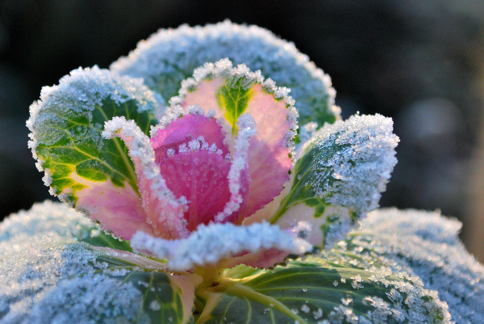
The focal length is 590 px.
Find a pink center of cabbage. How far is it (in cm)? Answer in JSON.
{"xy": [194, 165], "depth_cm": 15.9}
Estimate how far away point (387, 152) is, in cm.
14.9
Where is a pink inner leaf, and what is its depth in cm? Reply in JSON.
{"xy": [261, 142], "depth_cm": 17.2}
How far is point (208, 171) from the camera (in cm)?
16.0
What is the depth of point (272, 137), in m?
0.171
